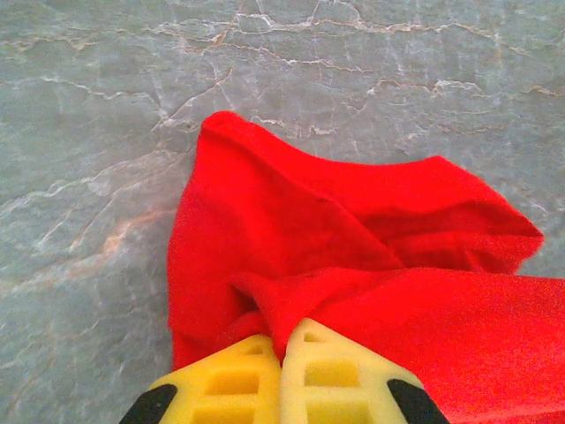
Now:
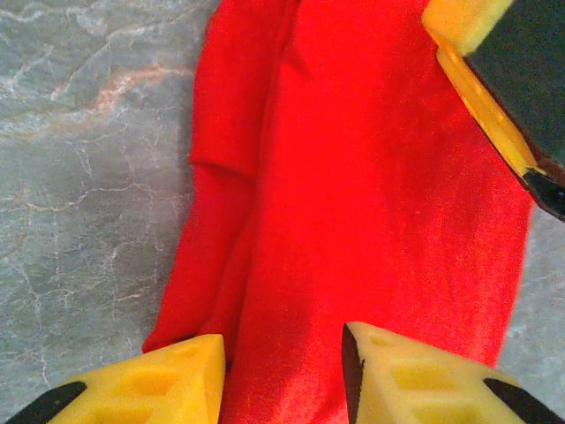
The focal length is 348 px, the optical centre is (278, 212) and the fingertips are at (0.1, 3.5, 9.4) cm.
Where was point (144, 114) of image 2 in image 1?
[142, 251]
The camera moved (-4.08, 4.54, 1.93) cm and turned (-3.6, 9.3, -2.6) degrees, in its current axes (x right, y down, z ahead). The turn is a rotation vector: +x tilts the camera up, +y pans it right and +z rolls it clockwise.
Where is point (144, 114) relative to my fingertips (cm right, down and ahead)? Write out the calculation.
In image 1: (142, 251)
Lens distortion: small
With the camera's turn undone = (142, 251) rotated by (3.6, -9.3, 2.6) degrees = (71, 223)
Shift in y = 223 - 114 = 109 px
Pixels from centre = 223 - 212 = 11 px
Depth = (focal length * move down - pixels from centre * move ahead) / shift = (348 * 4.54 - 11 * 1.93) / 109 = (1579.92 - 21.23) / 109 = 1558.69 / 109 = 14.3 cm
Right of the camera = (x - centre x) * depth / focal length = (144 - 278) * 14.3 / 348 = -5.5 cm
Down from the camera = (y - centre y) * depth / focal length = (114 - 212) * 14.3 / 348 = -4.0 cm
From the fingertips = (right, down, depth) - fingertips = (-5.5, -4.0, 14.3) - (0.1, 3.5, 9.4) = (-5.6, -7.5, 4.9) cm
Between the fingers? no
